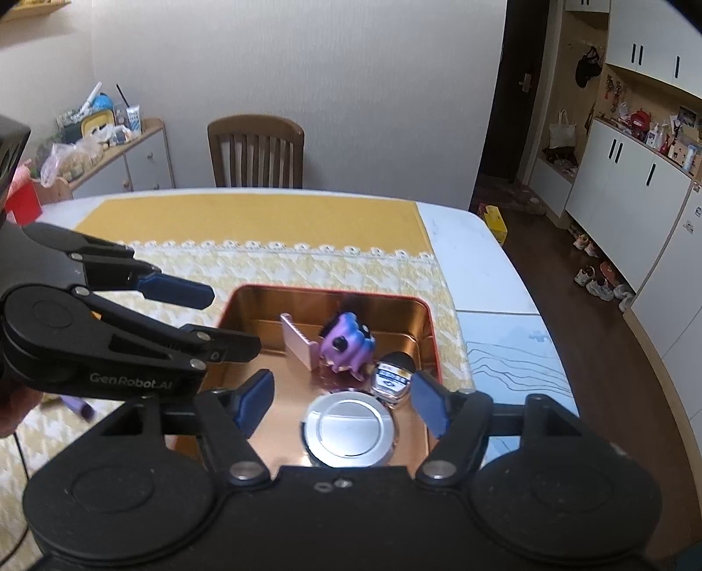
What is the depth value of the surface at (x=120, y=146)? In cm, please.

85 centimetres

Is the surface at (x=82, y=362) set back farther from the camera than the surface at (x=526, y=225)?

no

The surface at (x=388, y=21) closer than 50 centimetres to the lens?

no

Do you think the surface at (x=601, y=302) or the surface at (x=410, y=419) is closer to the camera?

the surface at (x=410, y=419)

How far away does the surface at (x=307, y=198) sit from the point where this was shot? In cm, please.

57 centimetres

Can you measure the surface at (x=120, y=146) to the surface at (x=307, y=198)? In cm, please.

84 centimetres

